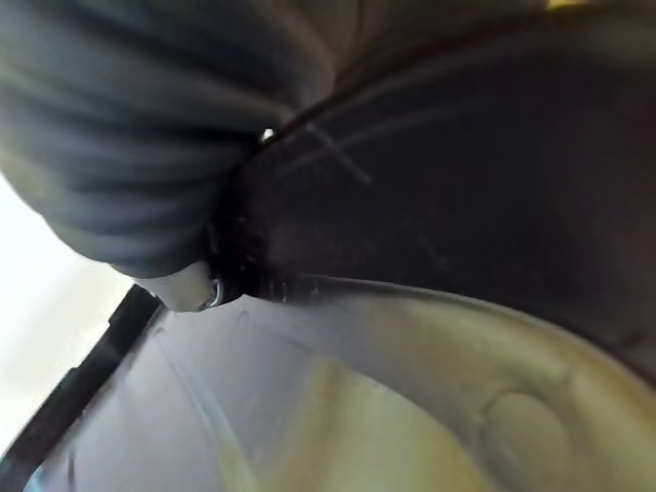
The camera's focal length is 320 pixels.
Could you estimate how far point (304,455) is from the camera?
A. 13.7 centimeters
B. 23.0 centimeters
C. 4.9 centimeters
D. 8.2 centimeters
A

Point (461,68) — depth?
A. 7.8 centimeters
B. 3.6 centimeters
A

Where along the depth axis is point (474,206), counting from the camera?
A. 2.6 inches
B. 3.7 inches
B

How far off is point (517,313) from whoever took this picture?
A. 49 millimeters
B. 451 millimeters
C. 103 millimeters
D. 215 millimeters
C

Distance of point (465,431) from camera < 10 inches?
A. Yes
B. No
A

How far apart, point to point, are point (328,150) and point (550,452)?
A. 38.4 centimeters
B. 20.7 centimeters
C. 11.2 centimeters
C

